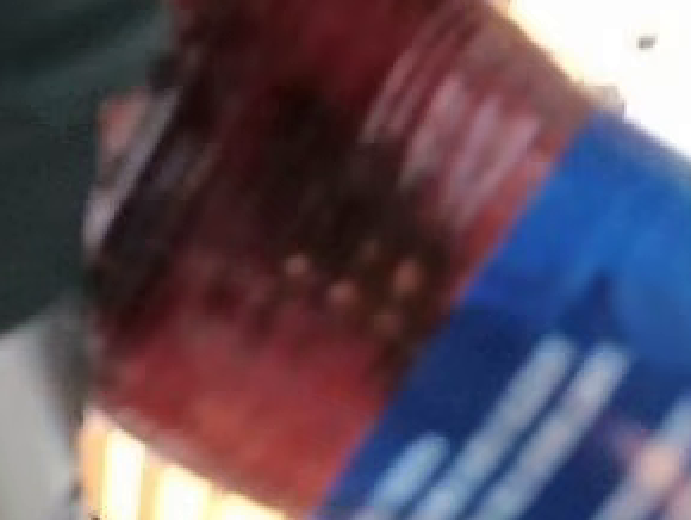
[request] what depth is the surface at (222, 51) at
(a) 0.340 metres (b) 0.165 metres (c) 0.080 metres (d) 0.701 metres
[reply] (c)
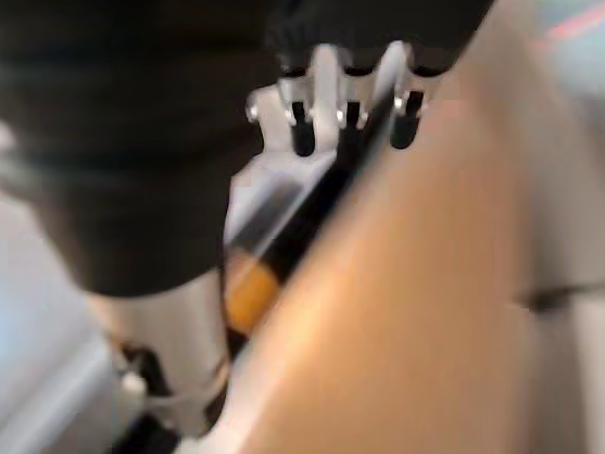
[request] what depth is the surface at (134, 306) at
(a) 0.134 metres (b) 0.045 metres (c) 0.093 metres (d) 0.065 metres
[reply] (c)
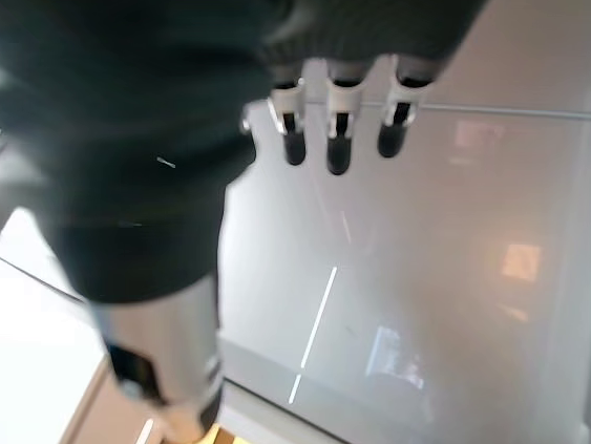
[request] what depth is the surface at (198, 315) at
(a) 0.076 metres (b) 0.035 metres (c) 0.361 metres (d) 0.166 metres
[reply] (a)
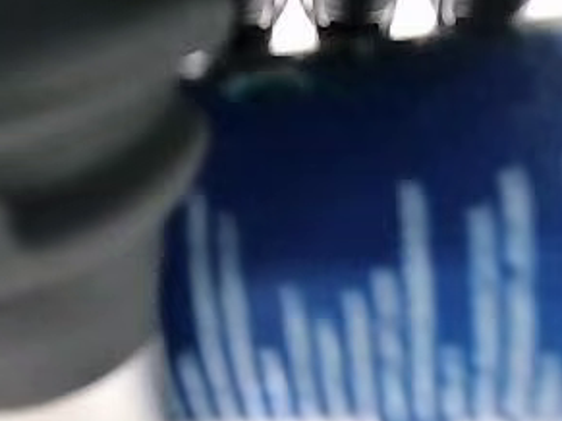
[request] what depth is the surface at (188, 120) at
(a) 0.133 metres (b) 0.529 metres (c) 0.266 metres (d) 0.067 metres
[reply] (d)
